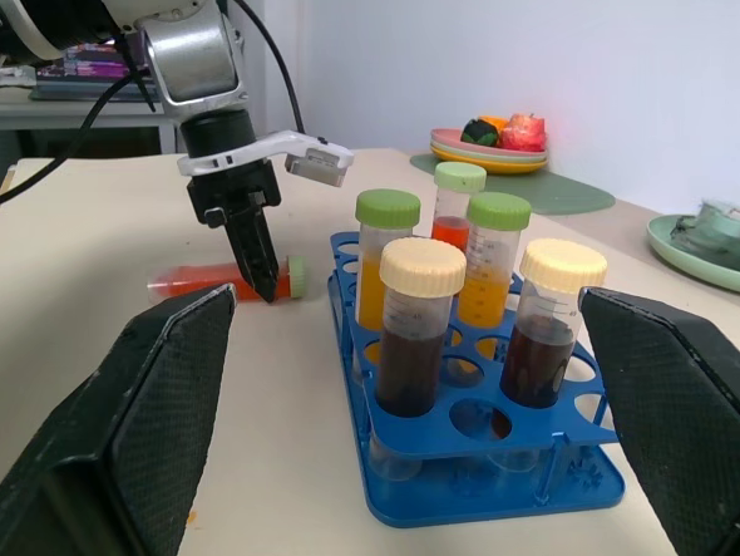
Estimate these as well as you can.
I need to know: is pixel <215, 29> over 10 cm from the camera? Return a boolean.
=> True
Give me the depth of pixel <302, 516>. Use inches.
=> 8.7 in
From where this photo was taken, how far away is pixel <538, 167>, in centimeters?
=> 78.4 cm
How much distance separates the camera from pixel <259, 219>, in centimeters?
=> 33.8 cm
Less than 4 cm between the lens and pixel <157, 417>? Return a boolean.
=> False
